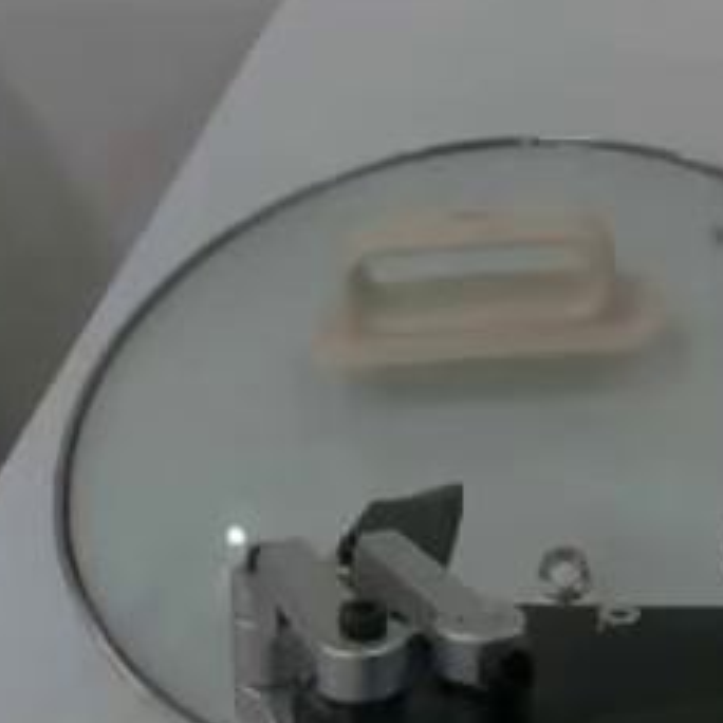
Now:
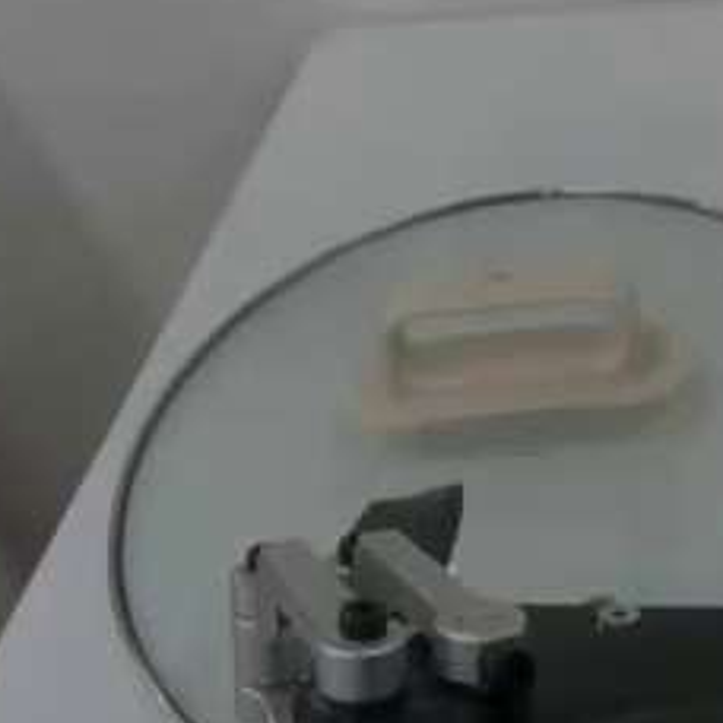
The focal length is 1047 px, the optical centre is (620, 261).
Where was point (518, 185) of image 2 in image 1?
[496, 131]
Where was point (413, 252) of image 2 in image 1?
[385, 194]
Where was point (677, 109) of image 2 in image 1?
[662, 60]
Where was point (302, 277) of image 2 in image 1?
[269, 216]
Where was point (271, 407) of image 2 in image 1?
[230, 346]
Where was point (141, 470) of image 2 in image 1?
[92, 407]
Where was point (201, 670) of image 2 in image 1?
[146, 612]
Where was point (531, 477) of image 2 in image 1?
[497, 424]
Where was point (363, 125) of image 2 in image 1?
[338, 65]
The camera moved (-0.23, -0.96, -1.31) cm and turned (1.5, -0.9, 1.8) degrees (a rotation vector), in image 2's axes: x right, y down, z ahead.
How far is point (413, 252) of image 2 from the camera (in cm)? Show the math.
Same point in image 1: (385, 194)
Lens distortion: small
With the camera's turn undone = (385, 194) rotated by (-1.5, 0.9, -1.8) degrees = (401, 229)
Parallax in y = 229 - 252 = -23 px
Pixels from centre = 229 - 261 = -32 px
Depth = (focal length * move down - pixels from centre * move ahead) / parallax = (1047 * (-0.96) - (-32) * (-1.31)) / (-23) = (-1005.12 - 41.92) / (-23) = -1047.04 / (-23) = 45.5 cm
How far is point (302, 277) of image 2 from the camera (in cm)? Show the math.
Same point in image 1: (269, 216)
Lens distortion: small
With the camera's turn undone = (269, 216) rotated by (-1.5, 0.9, -1.8) degrees = (287, 254)
Parallax in y = 254 - 277 = -23 px
Pixels from centre = 254 - 261 = -7 px
Depth = (focal length * move down - pixels from centre * move ahead) / parallax = (1047 * (-0.96) - (-7) * (-1.31)) / (-23) = (-1005.12 - 9.17) / (-23) = -1014.29 / (-23) = 44.1 cm
